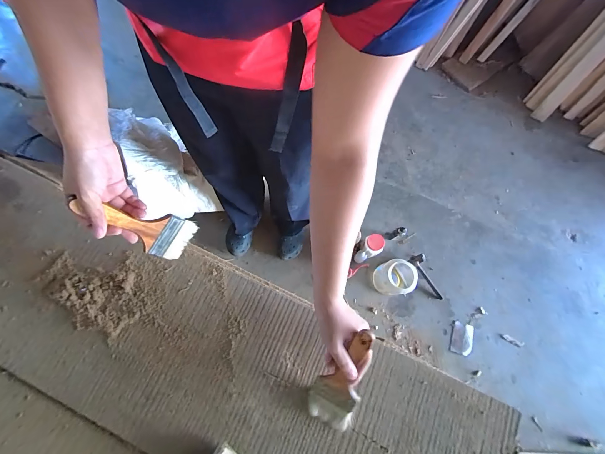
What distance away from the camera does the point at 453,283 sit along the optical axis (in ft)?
3.61

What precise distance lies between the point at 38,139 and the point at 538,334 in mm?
2155

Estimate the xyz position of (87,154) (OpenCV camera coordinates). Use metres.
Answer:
(-0.255, -0.087, 0.335)

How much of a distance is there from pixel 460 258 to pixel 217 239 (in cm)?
97.6

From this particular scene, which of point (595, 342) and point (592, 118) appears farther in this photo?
point (592, 118)

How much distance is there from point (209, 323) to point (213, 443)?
0.18 metres

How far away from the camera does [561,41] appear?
122.6 cm

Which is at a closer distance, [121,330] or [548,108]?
[121,330]

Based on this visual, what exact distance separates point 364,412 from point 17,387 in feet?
1.90

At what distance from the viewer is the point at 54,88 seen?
313 mm

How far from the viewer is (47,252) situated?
524 millimetres

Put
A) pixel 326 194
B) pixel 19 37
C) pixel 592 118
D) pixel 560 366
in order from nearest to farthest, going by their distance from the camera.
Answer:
pixel 326 194 → pixel 560 366 → pixel 592 118 → pixel 19 37

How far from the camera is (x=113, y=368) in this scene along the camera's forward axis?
0.47m

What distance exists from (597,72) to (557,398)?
4.355ft

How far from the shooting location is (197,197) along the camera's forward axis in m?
0.96

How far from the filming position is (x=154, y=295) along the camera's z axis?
509mm

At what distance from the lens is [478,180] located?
1248 millimetres

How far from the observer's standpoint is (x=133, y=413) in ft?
1.48

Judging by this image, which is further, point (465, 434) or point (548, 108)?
point (548, 108)

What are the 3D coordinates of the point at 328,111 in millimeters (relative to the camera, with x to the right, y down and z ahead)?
(25, -111, 270)

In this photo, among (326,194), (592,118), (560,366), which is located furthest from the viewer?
(592,118)

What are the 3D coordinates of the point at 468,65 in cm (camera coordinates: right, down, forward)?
(79.3, -77.3, 134.2)

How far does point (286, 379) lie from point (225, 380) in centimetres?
10.2
